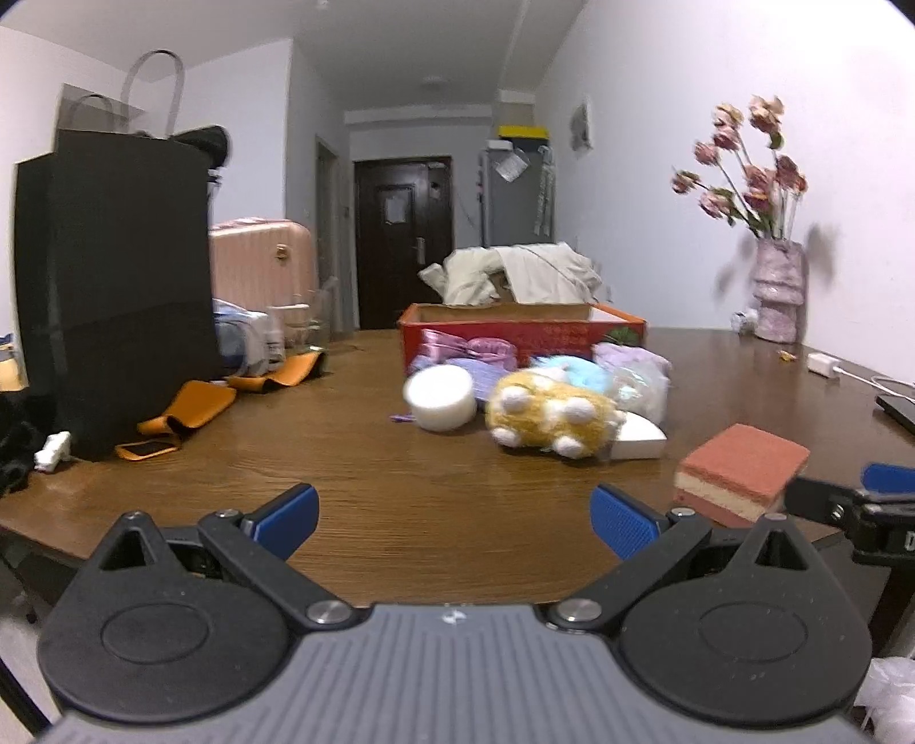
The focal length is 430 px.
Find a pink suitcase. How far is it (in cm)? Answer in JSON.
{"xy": [262, 262], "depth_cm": 70.0}
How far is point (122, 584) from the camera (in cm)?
5.2
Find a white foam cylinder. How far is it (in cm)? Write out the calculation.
Location: (440, 399)
Opposite edges: (434, 366), (445, 431)
Apparent span = √((445 - 434)² + (431 - 366)²) = 66 px
Real span ≈ 6.2 cm
Depth = focal length × real span / apparent span = 430 × 6.2 / 66 = 40.4 cm
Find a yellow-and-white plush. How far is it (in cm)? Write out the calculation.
Location: (532, 409)
Opposite edges: (490, 399), (621, 423)
Apparent span = √((621 - 490)² + (423 - 399)²) = 133 px
Real span ≈ 10.3 cm
Depth = focal length × real span / apparent span = 430 × 10.3 / 133 = 33.3 cm
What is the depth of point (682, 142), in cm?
120.6
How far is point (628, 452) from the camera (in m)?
0.310
